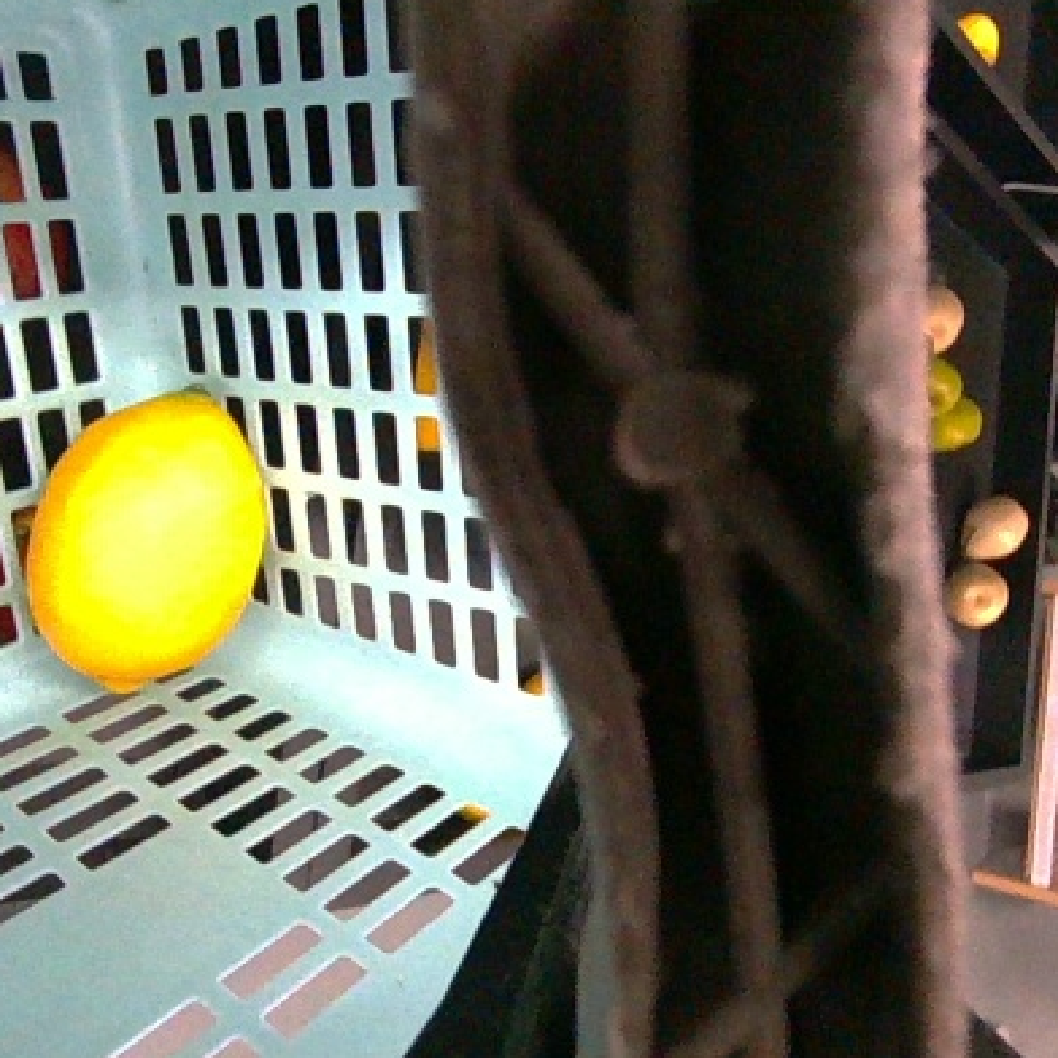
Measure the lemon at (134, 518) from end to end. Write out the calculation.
Real span ≈ 7.8 cm
Edges: (93, 423), (198, 663)
Span in the image = sqrt((198 - 93)^2 + (663 - 423)^2) = 262 px
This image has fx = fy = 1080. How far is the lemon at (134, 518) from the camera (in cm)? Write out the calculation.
Distance = focal length * real span / span in the image = 1080 * 7.8 / 262 = 32.2 cm
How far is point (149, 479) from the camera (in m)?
0.307
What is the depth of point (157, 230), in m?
0.315
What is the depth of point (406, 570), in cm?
31.4
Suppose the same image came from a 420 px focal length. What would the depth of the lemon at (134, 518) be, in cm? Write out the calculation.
Distance = focal length * real span / span in the image = 420 * 7.8 / 262 = 12.5 cm
